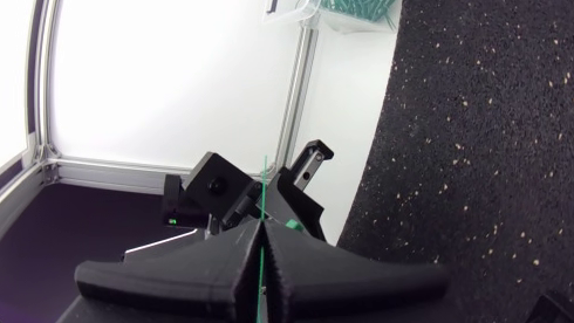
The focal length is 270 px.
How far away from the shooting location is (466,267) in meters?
0.229

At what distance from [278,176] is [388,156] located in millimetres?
245

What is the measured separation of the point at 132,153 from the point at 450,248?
2.548 feet

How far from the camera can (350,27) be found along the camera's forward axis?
0.444 metres

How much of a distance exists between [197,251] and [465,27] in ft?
1.155

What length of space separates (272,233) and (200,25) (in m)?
0.681

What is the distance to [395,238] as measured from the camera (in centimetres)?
35.1

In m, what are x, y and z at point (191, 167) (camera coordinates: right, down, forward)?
(-0.283, 0.020, 0.756)

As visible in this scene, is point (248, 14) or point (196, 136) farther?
point (196, 136)

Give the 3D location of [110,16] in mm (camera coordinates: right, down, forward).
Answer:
(-459, -385, 513)

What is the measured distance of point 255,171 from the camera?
2.724ft

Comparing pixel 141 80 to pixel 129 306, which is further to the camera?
pixel 141 80

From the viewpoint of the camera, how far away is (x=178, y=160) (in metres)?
0.737

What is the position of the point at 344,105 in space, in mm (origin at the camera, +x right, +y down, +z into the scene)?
(121, -114, 533)

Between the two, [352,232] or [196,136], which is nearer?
[352,232]

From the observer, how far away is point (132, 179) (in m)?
0.678

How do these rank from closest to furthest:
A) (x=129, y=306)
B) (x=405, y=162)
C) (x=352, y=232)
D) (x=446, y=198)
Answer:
(x=129, y=306) < (x=446, y=198) < (x=405, y=162) < (x=352, y=232)

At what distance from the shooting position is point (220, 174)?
0.715 ft

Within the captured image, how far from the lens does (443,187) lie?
11.06 inches

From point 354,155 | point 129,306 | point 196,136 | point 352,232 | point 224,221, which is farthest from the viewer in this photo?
point 196,136

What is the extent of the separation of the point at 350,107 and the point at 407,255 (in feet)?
1.005

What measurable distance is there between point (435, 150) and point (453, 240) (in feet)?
0.371

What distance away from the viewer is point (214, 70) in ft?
2.197
